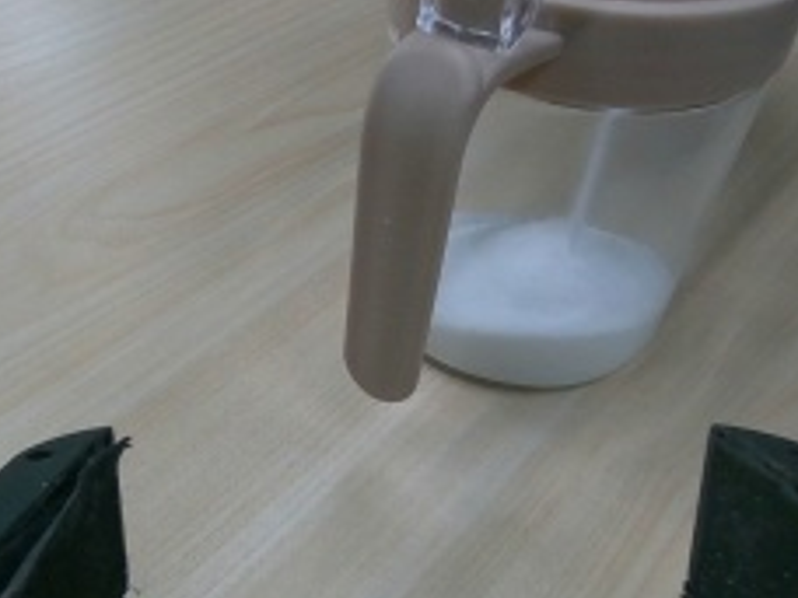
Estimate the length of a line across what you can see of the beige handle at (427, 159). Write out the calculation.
Actual span: about 5.9 cm
Edge pixels: (347, 347), (475, 48)
Span in the image = sqrt((475 - 347)^2 + (347 - 48)^2) = 325 px
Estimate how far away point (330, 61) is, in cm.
30.4
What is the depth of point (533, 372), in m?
0.186
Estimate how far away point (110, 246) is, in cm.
22.5
